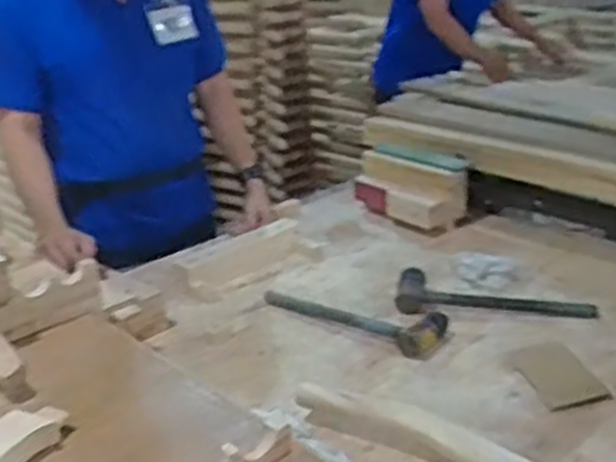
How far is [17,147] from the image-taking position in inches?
58.69

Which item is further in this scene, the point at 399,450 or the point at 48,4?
the point at 48,4

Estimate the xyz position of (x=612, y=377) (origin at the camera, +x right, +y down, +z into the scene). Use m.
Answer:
(0.440, 0.211, 1.183)

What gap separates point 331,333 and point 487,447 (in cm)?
42.6

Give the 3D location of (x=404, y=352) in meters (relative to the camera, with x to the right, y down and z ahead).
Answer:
(0.150, 0.188, 1.282)

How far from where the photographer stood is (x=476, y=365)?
123.0 centimetres

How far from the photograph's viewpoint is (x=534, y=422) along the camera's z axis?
1.08 meters

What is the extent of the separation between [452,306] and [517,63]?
1.38 m

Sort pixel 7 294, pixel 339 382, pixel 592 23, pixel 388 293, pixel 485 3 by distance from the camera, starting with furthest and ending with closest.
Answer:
pixel 592 23 > pixel 485 3 > pixel 388 293 > pixel 339 382 > pixel 7 294

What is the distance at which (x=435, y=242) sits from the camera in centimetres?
164.0

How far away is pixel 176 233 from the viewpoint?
5.683 ft

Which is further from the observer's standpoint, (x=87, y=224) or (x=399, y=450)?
(x=87, y=224)

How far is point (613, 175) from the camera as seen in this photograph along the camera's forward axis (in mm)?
1603

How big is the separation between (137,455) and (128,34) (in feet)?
2.97

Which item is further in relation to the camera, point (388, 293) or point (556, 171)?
point (556, 171)

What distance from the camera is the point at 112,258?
163.4 cm

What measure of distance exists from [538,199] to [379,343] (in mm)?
860

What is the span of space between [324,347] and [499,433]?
32.5 centimetres

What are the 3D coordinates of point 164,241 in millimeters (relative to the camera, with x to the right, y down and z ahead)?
(-295, 23, 1716)

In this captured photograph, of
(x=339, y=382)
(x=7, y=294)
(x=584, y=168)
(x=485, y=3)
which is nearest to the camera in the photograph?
(x=7, y=294)

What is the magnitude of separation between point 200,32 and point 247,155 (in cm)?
27.4

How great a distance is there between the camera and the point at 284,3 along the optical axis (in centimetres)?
251.3

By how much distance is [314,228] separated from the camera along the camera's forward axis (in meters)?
1.67
